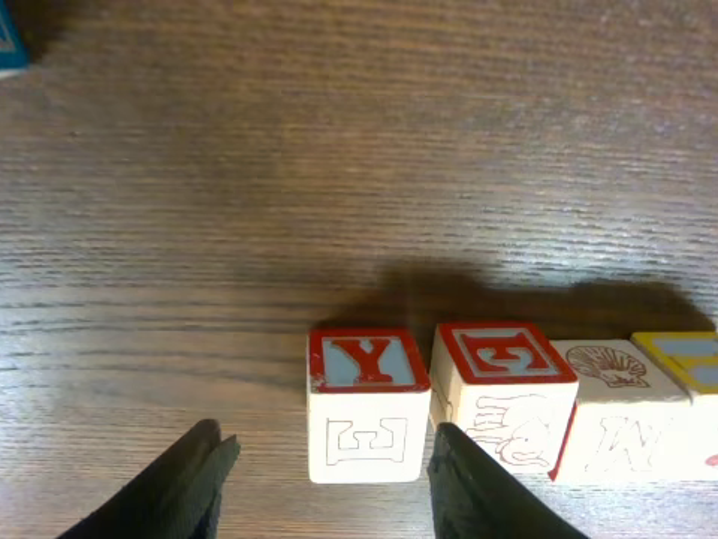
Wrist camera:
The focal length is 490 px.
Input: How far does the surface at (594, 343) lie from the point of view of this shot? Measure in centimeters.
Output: It's 15.0cm away.
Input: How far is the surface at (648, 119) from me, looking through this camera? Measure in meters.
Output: Somewhere near 0.127m.
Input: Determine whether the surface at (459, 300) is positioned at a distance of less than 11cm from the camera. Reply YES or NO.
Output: NO
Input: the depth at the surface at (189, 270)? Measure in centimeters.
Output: Somewhere near 13.2cm.
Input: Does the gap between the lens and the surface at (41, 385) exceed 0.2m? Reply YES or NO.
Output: NO
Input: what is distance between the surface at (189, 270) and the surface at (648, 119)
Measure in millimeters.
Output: Just about 126mm.
